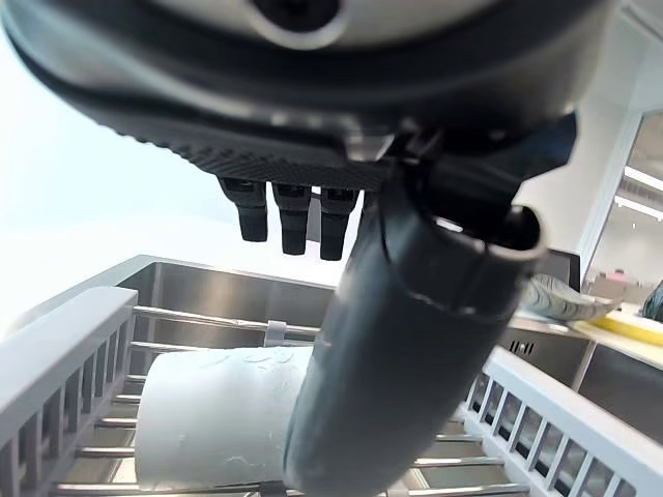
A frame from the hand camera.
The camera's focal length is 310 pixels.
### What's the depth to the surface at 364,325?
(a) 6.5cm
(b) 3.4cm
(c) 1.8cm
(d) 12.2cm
a

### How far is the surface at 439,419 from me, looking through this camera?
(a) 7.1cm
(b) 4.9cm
a

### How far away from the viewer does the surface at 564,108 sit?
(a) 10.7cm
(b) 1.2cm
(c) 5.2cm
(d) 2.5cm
c

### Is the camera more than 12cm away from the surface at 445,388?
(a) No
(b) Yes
a

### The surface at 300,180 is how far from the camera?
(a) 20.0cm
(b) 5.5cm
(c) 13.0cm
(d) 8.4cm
d

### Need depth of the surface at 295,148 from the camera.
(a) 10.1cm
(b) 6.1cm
b

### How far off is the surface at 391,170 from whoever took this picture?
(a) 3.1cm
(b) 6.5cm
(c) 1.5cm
b

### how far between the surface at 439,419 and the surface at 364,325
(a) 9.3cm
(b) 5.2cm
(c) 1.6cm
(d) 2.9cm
d

